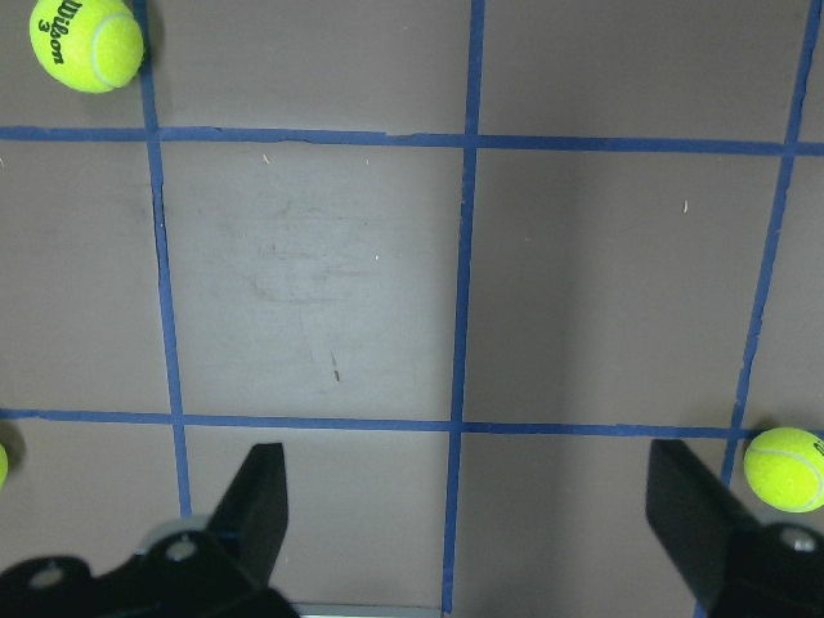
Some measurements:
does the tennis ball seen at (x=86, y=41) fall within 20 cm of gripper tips no
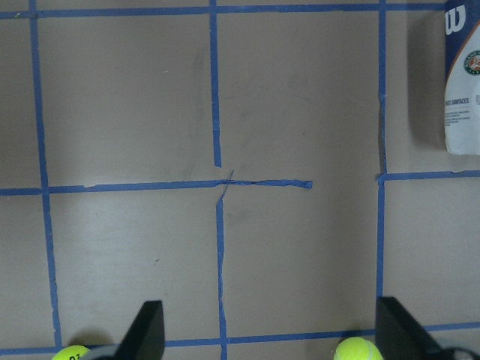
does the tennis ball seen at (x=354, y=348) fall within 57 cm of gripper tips yes
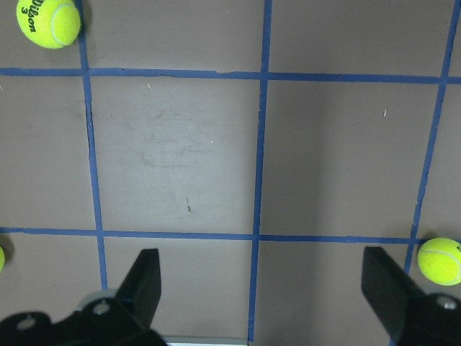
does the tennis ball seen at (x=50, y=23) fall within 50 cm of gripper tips yes
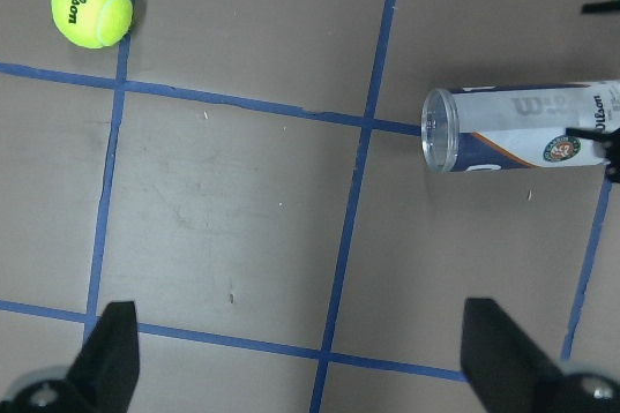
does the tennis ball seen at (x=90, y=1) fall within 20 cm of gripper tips no
